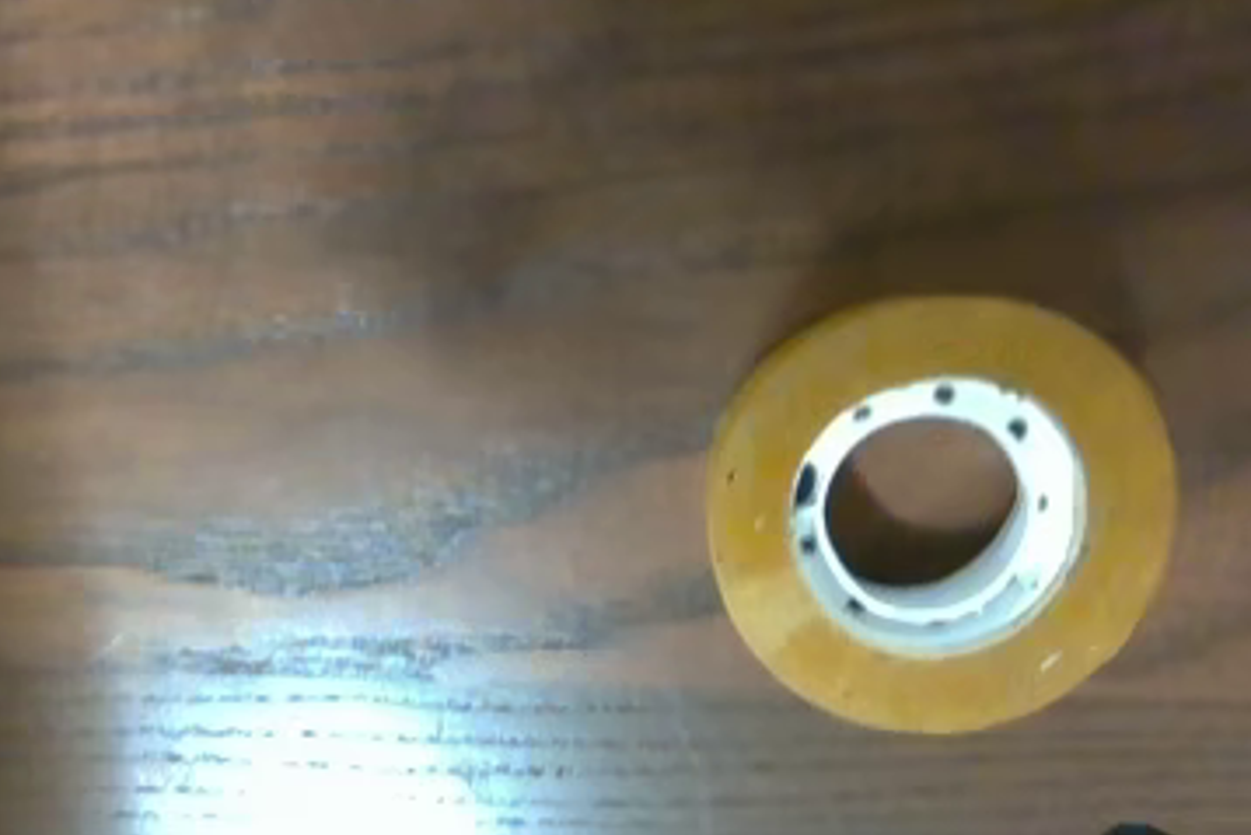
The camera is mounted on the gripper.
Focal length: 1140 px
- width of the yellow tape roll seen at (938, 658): 5.5 centimetres
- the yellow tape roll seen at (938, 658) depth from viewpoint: 14.3 centimetres
